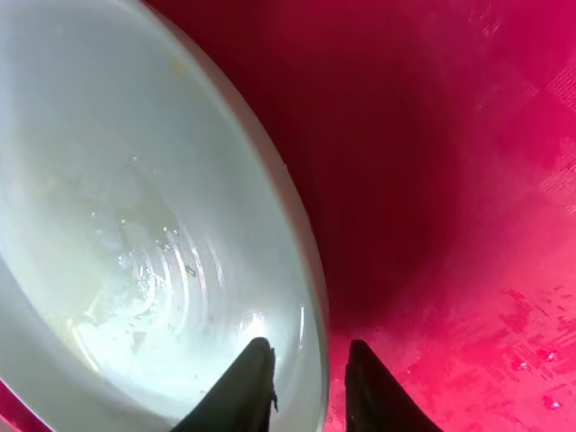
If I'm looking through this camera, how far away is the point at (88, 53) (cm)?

about 10.5 cm

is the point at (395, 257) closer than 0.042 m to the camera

no

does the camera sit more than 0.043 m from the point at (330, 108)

yes

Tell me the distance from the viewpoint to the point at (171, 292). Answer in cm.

about 12.8 cm

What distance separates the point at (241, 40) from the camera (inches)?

about 3.5 in

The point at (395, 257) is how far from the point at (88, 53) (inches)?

about 3.8 in

